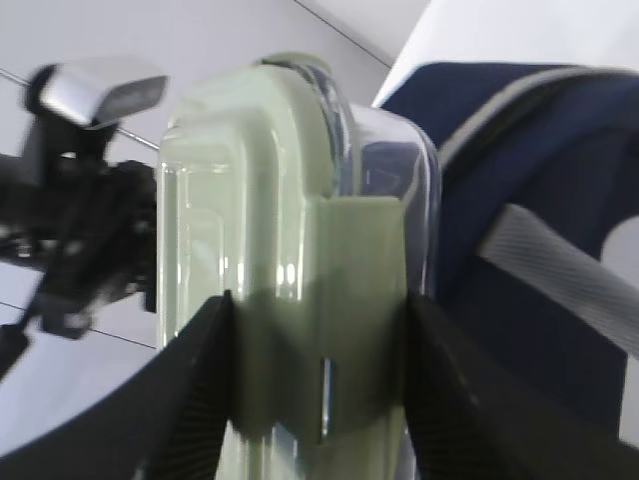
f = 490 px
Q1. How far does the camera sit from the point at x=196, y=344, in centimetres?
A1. 9.1 centimetres.

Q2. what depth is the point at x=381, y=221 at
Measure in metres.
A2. 0.099 metres.

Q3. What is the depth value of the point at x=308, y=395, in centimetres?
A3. 9.7 centimetres.

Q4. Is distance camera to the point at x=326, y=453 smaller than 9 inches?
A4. Yes.

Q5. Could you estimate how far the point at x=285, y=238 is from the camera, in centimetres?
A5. 9.9 centimetres.

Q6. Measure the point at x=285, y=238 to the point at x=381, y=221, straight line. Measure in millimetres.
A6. 20 millimetres.

